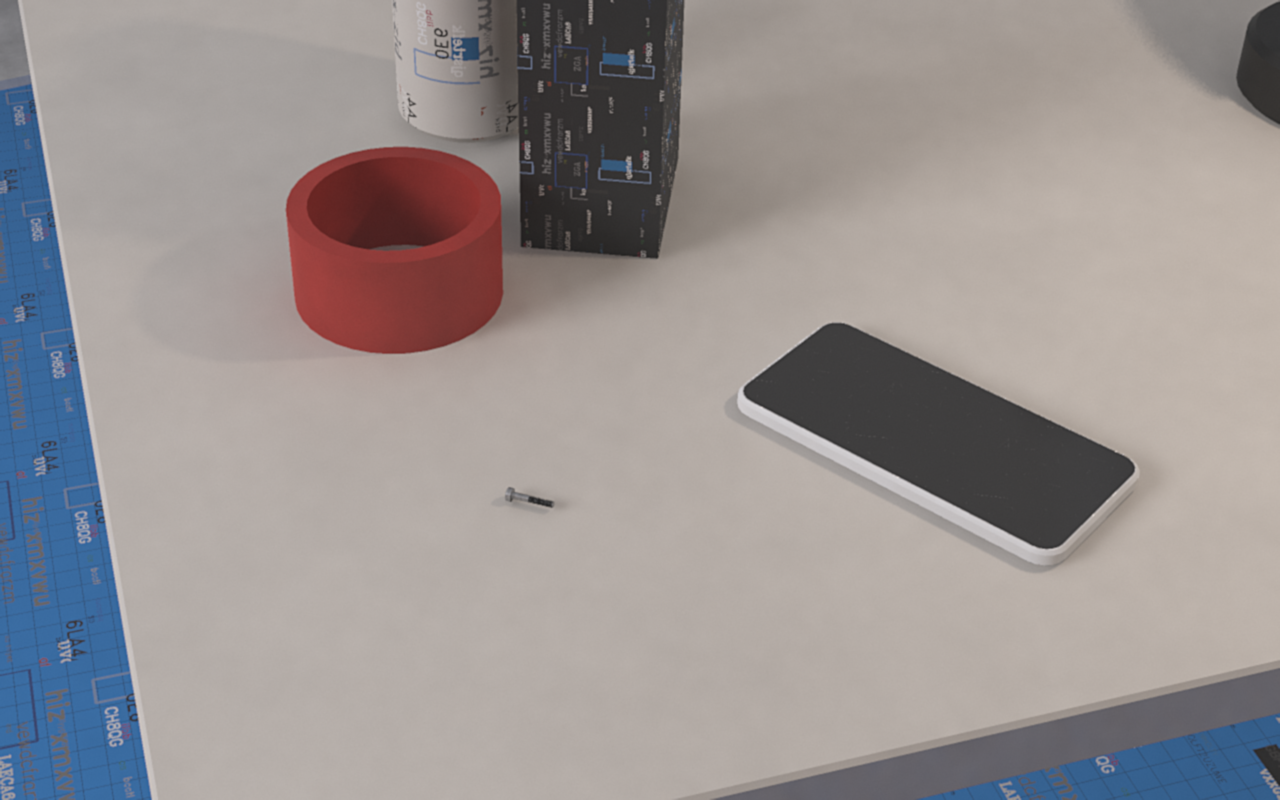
What distance separates the surface at (449, 115) from the camera? Roughly is fine.

1017 millimeters.

Estimate the distance that separates the phone at (941, 441) and the bolt at (527, 498). Roughly is fine.

172 millimeters.

Estimate the real-world distance between the surface at (146, 668) and the surface at (765, 762). Roughly is fine.

226 millimeters.

Tell me how far it is between the surface at (1073, 534) and the surface at (449, 115). Roughly is fine.

393 millimeters.

What's the depth of the phone at (941, 441) in this frame? Roughly is fine.

840 millimeters.

Give me the depth of the bolt at (527, 498). Roughly is fine.

813 millimeters.

Looking at this photo, what's the depth of the surface at (337, 295)? Roughly is fine.

879 millimeters.

Depth of the surface at (1073, 534) from the viewer? Roughly is fine.

797 millimeters.

